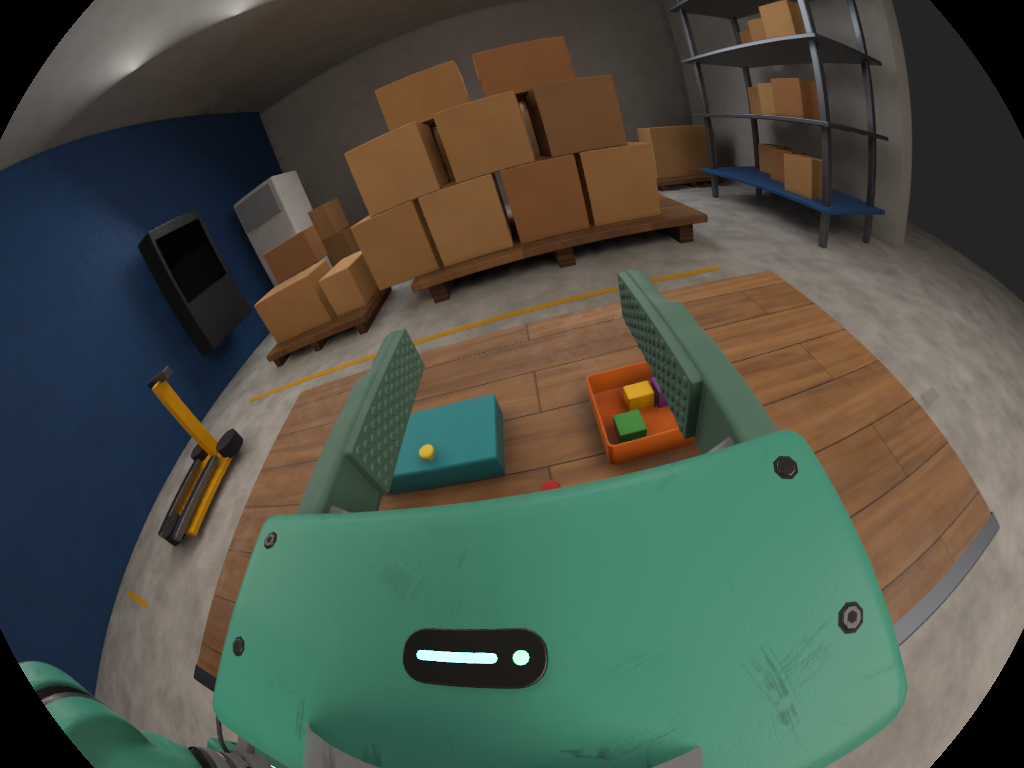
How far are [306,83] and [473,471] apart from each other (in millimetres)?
8550

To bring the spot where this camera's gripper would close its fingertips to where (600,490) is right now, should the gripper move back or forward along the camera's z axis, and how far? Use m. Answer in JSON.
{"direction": "back", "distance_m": 0.097}

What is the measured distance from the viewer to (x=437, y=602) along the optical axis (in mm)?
39

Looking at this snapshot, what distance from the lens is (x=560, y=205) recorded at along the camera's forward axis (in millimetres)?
2727

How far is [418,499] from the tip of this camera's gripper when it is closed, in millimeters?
473

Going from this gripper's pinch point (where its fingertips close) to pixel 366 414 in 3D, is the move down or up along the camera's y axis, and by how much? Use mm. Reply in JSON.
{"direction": "down", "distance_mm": 38}

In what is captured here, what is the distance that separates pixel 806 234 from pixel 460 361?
4.095 meters

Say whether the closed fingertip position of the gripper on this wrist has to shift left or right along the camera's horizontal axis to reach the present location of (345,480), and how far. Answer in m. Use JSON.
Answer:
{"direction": "left", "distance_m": 0.048}

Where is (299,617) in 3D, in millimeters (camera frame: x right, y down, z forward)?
(-35, 39, 40)

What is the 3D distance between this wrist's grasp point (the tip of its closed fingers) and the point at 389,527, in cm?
10.8

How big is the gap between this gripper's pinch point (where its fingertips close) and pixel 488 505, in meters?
0.104

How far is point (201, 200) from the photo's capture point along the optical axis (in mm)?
3222

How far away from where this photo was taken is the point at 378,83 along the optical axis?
4580 mm

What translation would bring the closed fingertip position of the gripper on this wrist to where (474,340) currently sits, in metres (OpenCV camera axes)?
(-0.096, -0.083, 0.720)

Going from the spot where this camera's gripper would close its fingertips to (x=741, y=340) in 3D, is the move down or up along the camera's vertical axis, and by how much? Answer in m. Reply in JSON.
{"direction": "up", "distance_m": 0.062}

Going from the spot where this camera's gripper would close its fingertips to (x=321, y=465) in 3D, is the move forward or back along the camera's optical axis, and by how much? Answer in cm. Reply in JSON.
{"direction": "back", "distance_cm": 5.7}

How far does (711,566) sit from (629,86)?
8.117 metres

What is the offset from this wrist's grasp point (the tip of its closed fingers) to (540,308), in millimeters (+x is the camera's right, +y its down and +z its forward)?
(216, -546, 2408)

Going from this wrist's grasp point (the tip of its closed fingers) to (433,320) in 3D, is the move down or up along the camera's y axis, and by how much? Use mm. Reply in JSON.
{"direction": "up", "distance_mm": 535}

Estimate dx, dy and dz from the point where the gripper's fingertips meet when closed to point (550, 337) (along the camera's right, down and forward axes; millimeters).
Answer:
(88, -79, 636)
